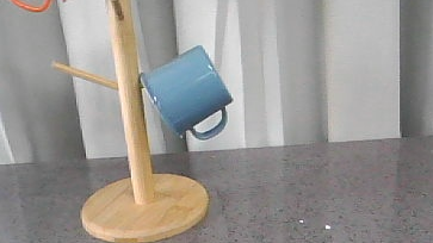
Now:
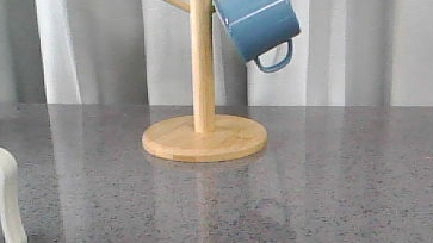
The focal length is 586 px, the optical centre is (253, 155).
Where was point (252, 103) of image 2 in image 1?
[192, 148]
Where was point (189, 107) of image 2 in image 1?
[127, 159]
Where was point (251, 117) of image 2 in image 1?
[192, 172]
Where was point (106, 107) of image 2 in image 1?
[41, 167]
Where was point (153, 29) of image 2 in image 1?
[82, 83]
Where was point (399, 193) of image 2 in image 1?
out of view
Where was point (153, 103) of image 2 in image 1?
[90, 156]
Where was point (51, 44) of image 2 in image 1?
out of view
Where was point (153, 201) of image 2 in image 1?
out of view
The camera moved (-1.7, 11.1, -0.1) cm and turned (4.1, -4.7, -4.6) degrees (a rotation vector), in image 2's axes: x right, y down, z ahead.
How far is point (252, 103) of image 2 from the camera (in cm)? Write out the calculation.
In image 1: (192, 148)
Lens distortion: small
Corrected for the turn = (192, 148) rotated by (-4.1, 4.7, 4.6) degrees = (239, 187)
Shift in y = 187 − 103 = 84 px
Pixels from centre = 187 − 155 = 32 px
Depth = (focal length × move down − pixels from centre × move ahead) / shift = (586 × 11.1 − 32 × (-0.1)) / 84 = (6504.6 − (-3.2)) / 84 = 6507.8 / 84 = 77.5 cm
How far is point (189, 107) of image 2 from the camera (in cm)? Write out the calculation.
In image 1: (127, 159)
Lens distortion: small
Corrected for the turn = (127, 159) rotated by (-4.1, 4.7, 4.6) degrees = (175, 193)
Shift in y = 193 − 107 = 86 px
Pixels from centre = 193 − 155 = 38 px
Depth = (focal length × move down − pixels from centre × move ahead) / shift = (586 × 11.1 − 38 × (-0.1)) / 86 = (6504.6 − (-3.8)) / 86 = 6508.4 / 86 = 75.7 cm
